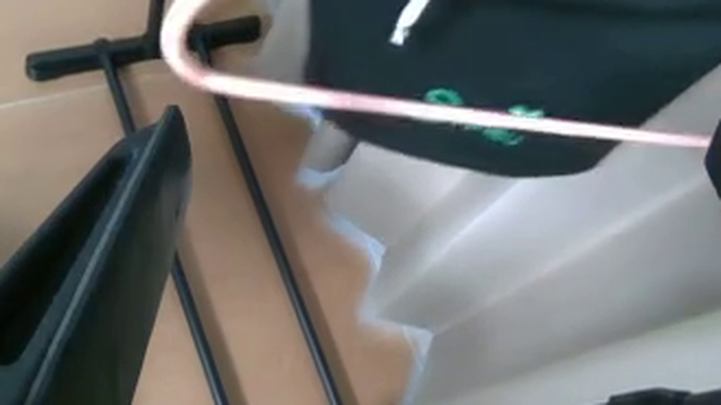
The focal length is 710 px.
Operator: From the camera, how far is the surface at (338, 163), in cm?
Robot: Around 117.0 centimetres.
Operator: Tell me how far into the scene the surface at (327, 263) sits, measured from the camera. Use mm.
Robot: Around 1229 millimetres.
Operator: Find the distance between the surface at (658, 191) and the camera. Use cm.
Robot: Around 65.3 centimetres.
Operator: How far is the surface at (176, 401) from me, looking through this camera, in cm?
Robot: Around 106.1 centimetres.
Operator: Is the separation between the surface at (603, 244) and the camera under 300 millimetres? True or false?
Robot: False.
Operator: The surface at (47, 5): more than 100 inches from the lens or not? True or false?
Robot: False.
